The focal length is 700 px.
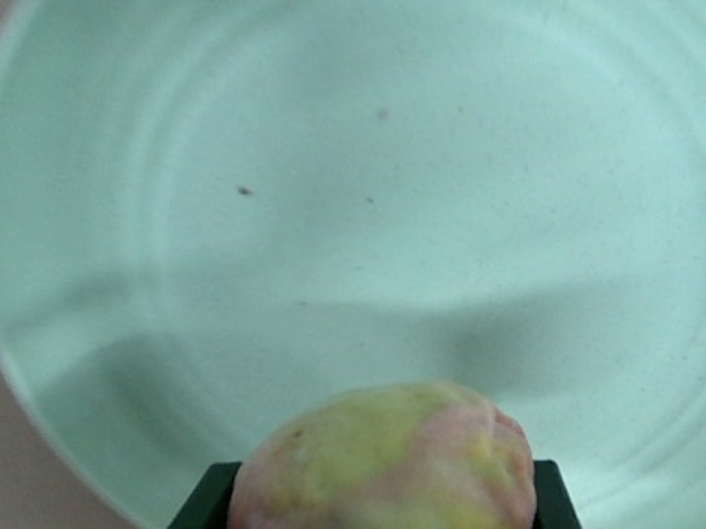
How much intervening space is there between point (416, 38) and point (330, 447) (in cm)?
9.7

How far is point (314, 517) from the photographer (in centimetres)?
12.6

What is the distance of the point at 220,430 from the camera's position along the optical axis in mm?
227

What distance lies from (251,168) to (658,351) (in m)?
0.125

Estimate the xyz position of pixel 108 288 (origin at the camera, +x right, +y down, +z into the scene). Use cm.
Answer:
(-6.9, 0.7, 20.8)

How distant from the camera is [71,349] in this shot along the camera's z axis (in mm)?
213

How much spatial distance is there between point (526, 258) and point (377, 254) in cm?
4.1

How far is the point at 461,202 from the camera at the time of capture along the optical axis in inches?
7.26

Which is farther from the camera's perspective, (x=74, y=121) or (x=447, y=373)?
(x=447, y=373)

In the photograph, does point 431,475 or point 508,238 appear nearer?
point 431,475

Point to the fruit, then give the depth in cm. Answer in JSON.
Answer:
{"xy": [380, 515], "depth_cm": 12.3}

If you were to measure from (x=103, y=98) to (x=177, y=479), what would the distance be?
12.0cm

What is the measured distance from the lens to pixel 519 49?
164 mm

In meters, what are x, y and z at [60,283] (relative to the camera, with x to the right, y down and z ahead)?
(-0.081, 0.005, 0.205)

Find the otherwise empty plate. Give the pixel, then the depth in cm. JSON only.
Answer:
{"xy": [425, 128], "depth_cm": 17.7}

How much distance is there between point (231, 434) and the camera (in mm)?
227

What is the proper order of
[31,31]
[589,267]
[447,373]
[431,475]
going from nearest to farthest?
[431,475]
[31,31]
[589,267]
[447,373]

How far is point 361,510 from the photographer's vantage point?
4.90 inches

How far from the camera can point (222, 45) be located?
0.174 metres
